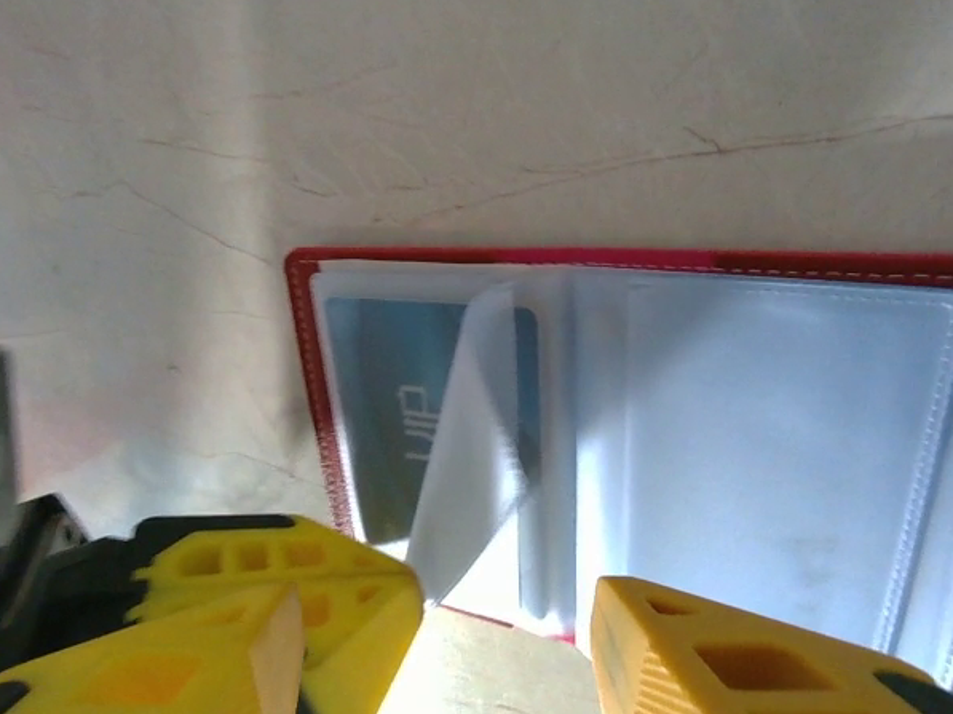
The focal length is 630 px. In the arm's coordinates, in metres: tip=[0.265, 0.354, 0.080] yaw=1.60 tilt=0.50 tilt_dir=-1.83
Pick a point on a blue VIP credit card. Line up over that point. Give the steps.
Blue VIP credit card: pixel (395, 347)
Spot straight below the gripper: (560, 464)
Error right in the picture ≈ -0.039 m
Error up in the picture ≈ 0.024 m
Picture right, in the arm's axes = (cos(yaw), sin(yaw)) = (cos(1.60), sin(1.60)) = (-0.029, 1.000)
Picture up, in the arm's axes = (-sin(yaw), cos(yaw)) = (-1.000, -0.029)
Move = error right × picture right + error up × picture up = -0.039 × (-0.029, 1.000) + 0.024 × (-1.000, -0.029) = (-0.023, -0.040) m
Goal = tip + move = (0.265, 0.354) + (-0.023, -0.040) = (0.242, 0.314) m
Distance to move = √((-0.023)² + (-0.040)²) = 0.046 m
Lined up to begin with (within 0.02 m)? 0.046 ≥ 0.02, so no
